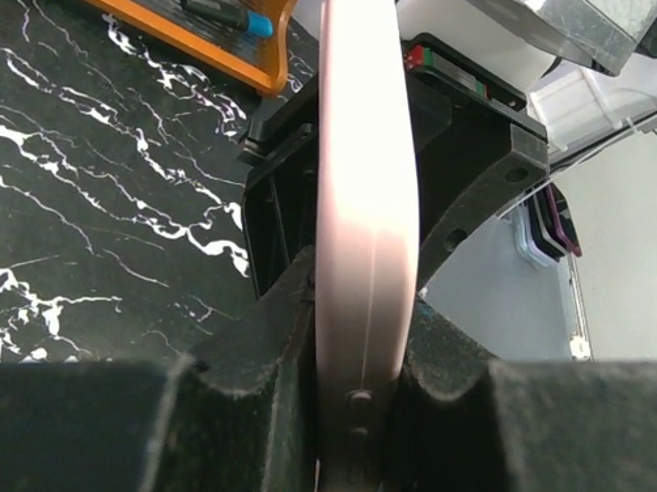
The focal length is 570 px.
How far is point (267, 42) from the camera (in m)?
0.62
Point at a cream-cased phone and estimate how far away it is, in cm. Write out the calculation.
Location: (368, 204)
Edge pixels: (317, 236), (418, 236)
Apparent size = 418 - 317 = 101 px
True size ≈ 1.2 cm
Distance from the camera = focal length · true size / apparent size = 570 · 1.2 / 101 = 6.8 cm
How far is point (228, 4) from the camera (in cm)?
58.5
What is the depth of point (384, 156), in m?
0.07
